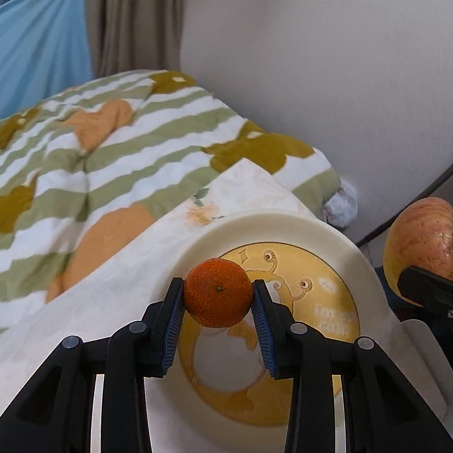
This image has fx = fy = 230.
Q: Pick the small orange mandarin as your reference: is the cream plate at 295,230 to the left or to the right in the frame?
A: right
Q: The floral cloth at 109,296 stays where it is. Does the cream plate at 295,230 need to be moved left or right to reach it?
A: left
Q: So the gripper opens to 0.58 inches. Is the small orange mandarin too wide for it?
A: yes
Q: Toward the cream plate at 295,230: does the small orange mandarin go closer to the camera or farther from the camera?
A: farther
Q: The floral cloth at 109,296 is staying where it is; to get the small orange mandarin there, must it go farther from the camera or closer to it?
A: farther
